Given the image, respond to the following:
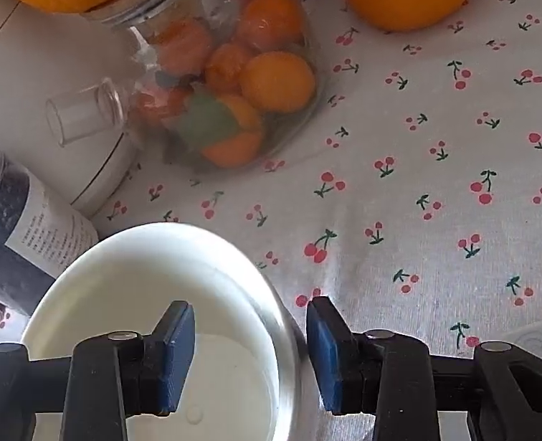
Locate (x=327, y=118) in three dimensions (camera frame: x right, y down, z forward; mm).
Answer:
(33, -59, 309)

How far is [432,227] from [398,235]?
0.017m

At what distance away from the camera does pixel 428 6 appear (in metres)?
0.295

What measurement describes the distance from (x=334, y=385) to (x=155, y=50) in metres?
0.227

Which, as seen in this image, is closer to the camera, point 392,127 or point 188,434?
point 188,434

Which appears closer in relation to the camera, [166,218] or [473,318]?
[473,318]

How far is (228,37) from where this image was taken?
28.5 centimetres

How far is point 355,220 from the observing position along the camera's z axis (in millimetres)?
268

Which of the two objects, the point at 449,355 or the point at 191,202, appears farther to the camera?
the point at 191,202

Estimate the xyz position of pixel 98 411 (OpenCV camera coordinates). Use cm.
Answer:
(-2.4, 2.8, 7.0)

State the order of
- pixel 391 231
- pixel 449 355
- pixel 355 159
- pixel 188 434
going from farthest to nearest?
pixel 355 159 → pixel 391 231 → pixel 449 355 → pixel 188 434

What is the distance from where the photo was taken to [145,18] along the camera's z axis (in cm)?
25.6

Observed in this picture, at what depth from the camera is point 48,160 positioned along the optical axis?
0.984ft

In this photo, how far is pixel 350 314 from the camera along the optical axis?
241mm

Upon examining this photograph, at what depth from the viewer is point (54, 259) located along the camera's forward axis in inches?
10.61

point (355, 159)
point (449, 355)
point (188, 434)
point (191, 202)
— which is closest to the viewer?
point (188, 434)

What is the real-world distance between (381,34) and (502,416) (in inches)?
12.13

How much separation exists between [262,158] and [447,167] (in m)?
0.108

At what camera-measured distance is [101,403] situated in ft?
0.237

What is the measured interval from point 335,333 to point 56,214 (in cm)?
21.3

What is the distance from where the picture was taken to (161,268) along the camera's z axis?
0.162m

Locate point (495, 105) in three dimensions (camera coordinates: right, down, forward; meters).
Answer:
(0.123, -0.061, 0.269)

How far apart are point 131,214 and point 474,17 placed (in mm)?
257
